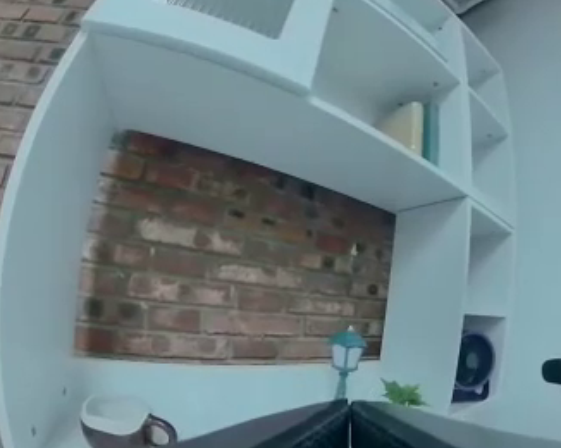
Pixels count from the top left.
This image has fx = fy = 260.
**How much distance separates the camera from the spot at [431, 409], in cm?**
Roughly 41.2 centimeters

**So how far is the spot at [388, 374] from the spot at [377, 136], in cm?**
Roughly 57.5 centimeters

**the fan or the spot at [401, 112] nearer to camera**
The fan

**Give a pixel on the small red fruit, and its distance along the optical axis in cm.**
No small red fruit in view

